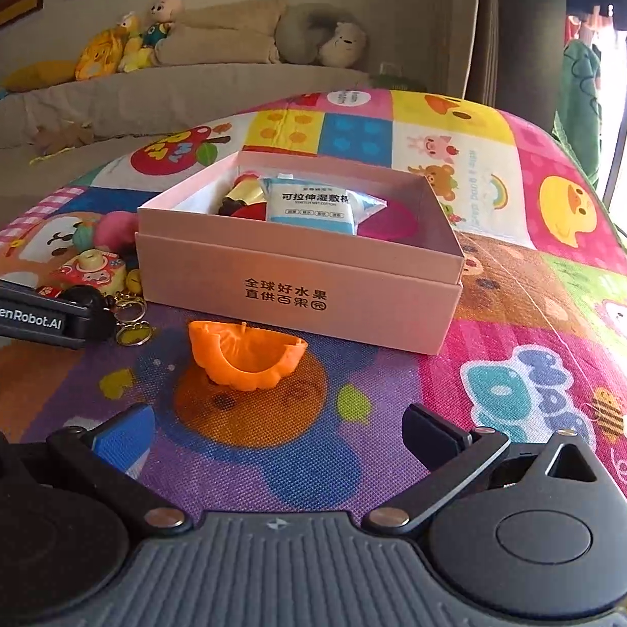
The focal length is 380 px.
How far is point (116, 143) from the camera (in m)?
1.17
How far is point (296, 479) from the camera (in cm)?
15.4
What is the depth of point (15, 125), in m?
1.36
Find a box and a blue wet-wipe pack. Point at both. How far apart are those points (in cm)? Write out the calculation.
Box: at (321, 282), depth ≈ 21.6 cm
Blue wet-wipe pack: at (304, 204), depth ≈ 25.2 cm
Gap in the image plane ≈ 5.7 cm
Depth gap = 25.2 − 21.6 = 3.6 cm
Straight-line distance = √(gap in the image plane² + depth gap²) = √(5.7² + 3.6²) = 6.7 cm
